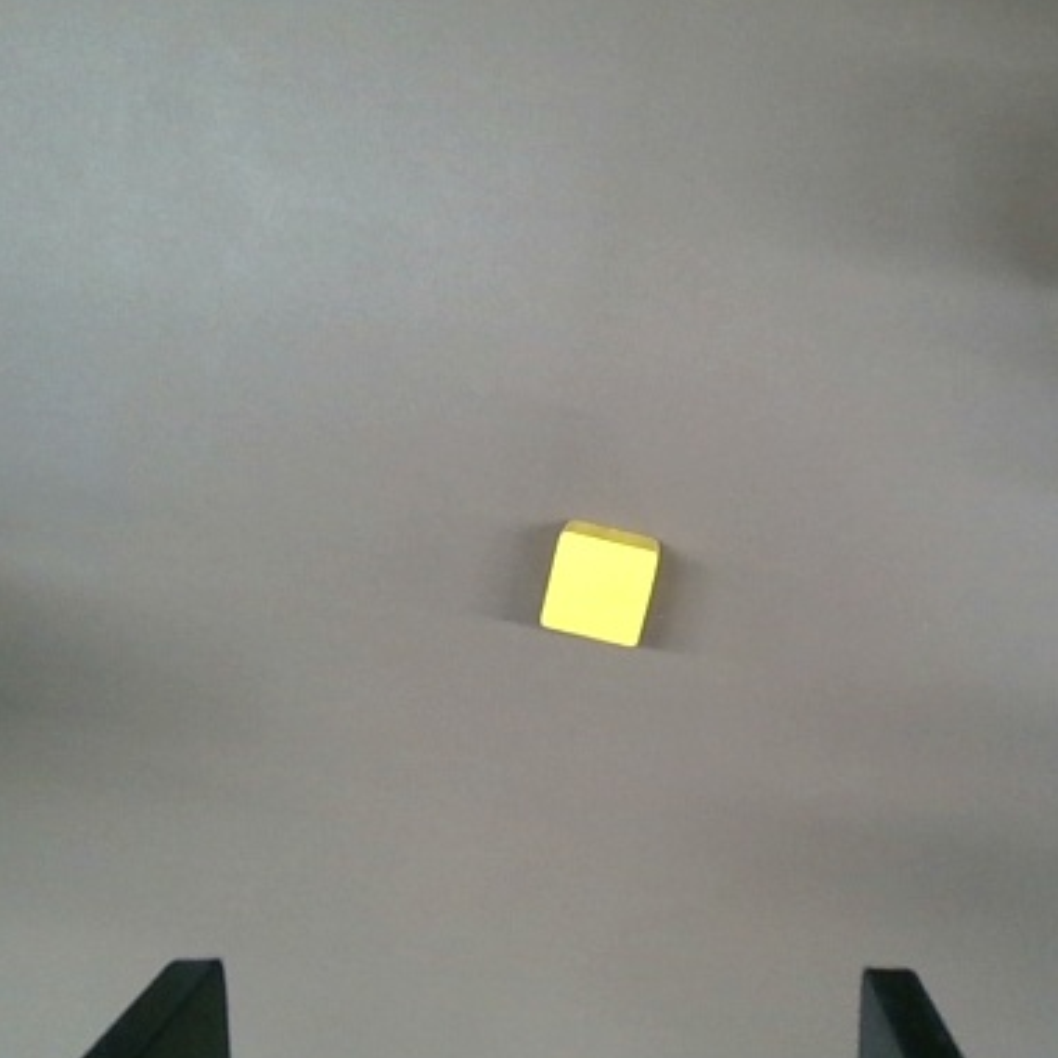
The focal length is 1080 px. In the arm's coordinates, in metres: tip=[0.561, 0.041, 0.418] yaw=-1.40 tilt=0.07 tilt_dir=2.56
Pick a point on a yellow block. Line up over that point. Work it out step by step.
Yellow block: pixel (602, 572)
Going straight down, the gripper lands at: (629, 601)
Offset right in the picture: about -0.013 m
Offset up in the picture: about 0.014 m
Picture right, in the arm's axes = (cos(yaw), sin(yaw)) = (cos(-1.40), sin(-1.40)) = (0.170, -0.985)
Picture up, in the arm's axes = (-sin(yaw), cos(yaw)) = (0.985, 0.170)
Move = offset right * picture right + offset up * picture up = -0.013 * (0.170, -0.985) + 0.014 * (0.985, 0.170) = (0.012, 0.015) m
Goal = tip + move = (0.561, 0.041) + (0.012, 0.015) = (0.573, 0.056) m
Length of the move = sqrt(0.012^2 + 0.015^2) = 0.019 m
Lined up already (within 0.02 m)? 0.019 < 0.02, so yes
